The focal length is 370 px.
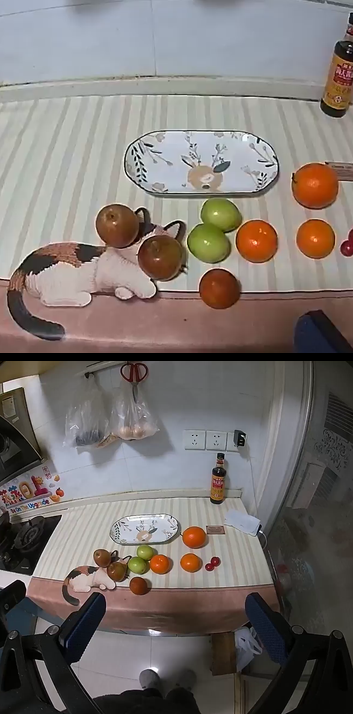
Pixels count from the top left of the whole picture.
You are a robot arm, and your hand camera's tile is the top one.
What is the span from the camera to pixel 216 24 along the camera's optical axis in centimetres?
71.1

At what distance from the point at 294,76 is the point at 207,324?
586 millimetres

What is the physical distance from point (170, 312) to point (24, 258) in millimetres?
248

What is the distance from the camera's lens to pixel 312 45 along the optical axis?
0.736 m

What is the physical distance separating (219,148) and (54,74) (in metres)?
0.411

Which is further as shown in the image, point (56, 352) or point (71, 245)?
point (71, 245)

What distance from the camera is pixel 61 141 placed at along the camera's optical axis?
2.381 ft

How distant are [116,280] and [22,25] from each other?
0.560 meters

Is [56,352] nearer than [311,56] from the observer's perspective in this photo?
Yes

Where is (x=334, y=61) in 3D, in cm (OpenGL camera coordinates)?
(33.8, 24.7, -71.0)

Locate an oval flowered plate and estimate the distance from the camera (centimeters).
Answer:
(202,164), 67.3 centimeters

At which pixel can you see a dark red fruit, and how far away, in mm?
[220,287], 468 mm

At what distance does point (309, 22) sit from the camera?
693 millimetres

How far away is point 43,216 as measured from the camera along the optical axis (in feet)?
1.973

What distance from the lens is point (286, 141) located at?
72.9cm

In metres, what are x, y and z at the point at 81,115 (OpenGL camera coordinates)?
(-0.205, 0.134, -0.781)

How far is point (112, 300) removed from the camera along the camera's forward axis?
501 mm

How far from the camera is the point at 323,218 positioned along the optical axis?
60.1 centimetres

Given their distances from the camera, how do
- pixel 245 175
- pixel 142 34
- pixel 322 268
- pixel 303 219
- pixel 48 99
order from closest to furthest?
pixel 322 268 < pixel 303 219 < pixel 245 175 < pixel 142 34 < pixel 48 99
